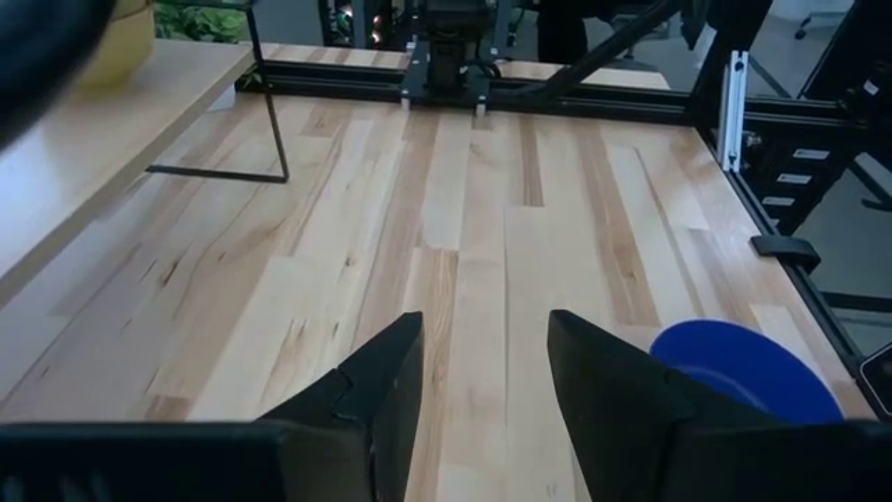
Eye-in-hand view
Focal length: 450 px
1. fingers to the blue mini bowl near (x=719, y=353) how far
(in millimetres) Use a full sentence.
Measured from the fingertips, the blue mini bowl near (x=719, y=353) is 313 mm away.
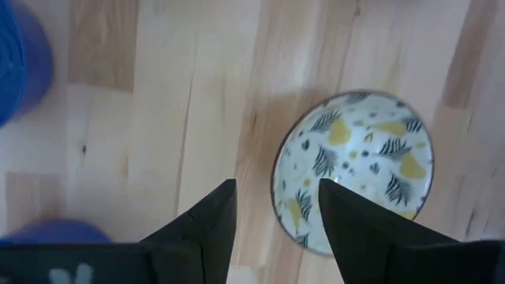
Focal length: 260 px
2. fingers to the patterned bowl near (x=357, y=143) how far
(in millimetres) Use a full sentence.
Measured from the fingertips, the patterned bowl near (x=357, y=143) is 138 mm away.
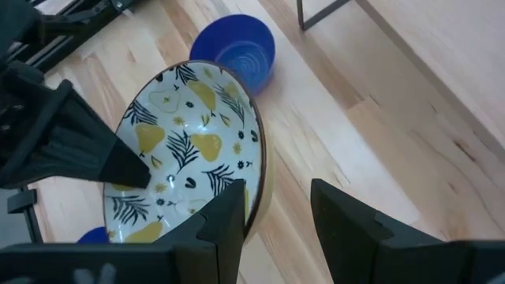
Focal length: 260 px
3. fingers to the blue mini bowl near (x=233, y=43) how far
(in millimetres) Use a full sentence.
Measured from the fingertips, the blue mini bowl near (x=233, y=43) is 325 mm away.
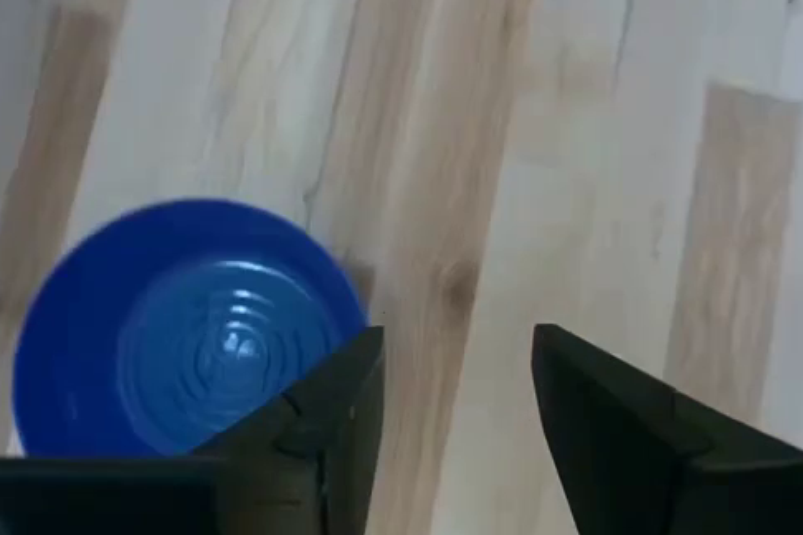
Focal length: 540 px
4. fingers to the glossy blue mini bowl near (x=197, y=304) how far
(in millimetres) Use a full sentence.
Measured from the fingertips, the glossy blue mini bowl near (x=197, y=304) is 148 mm away.
